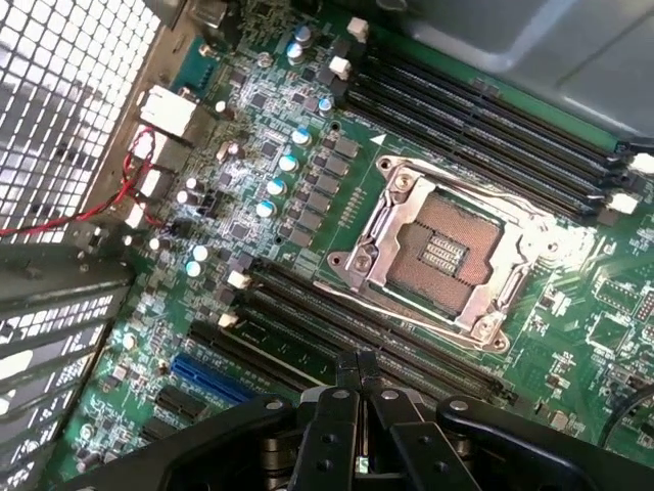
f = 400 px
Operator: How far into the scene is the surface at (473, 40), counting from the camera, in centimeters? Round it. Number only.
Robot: 19
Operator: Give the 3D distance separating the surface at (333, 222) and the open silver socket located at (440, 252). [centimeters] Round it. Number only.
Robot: 6
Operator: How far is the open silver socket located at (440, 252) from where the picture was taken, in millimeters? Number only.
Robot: 205
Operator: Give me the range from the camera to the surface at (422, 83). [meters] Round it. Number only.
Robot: 0.20
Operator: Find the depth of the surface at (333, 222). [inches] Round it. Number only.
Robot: 8
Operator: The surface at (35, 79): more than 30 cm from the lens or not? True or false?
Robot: False.
